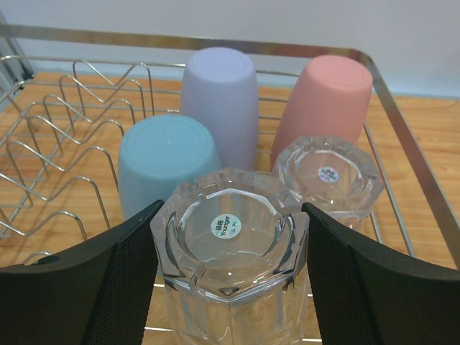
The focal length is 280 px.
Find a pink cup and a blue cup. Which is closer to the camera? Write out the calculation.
Pink cup: pixel (329, 98), depth ≈ 20.7 cm
Blue cup: pixel (167, 150), depth ≈ 15.0 cm
Compare the depths: 15.0 < 20.7
Closer to the camera: blue cup
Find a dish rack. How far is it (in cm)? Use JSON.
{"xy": [65, 122], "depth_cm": 35.9}
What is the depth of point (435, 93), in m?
0.46
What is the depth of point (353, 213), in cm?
15.7
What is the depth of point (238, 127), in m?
0.23
